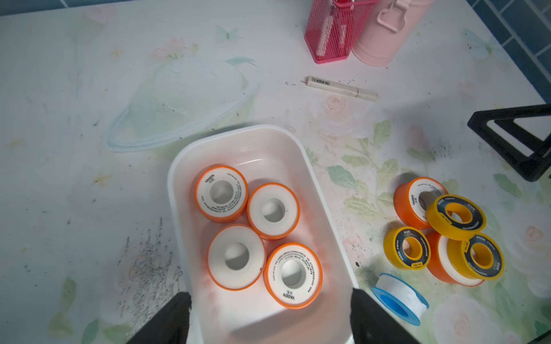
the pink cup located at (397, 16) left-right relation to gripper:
right
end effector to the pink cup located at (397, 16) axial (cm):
30.6
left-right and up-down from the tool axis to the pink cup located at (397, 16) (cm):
right 19.4, up 16.8
